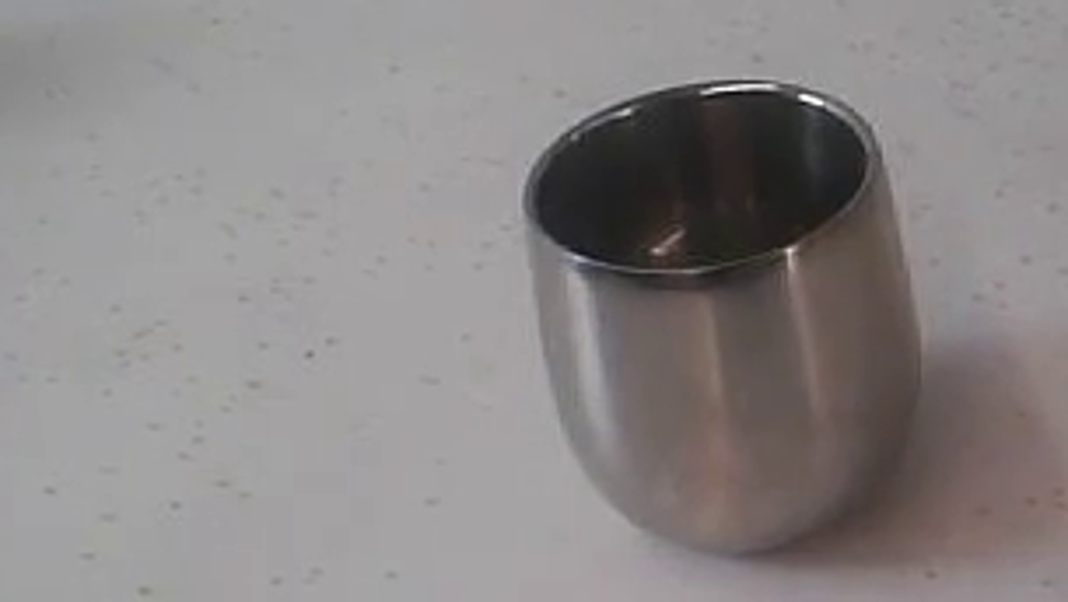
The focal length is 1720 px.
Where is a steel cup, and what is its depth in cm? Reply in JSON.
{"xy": [723, 309], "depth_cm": 30.5}
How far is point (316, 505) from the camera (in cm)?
38.1
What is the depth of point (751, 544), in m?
0.345
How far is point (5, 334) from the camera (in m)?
0.447
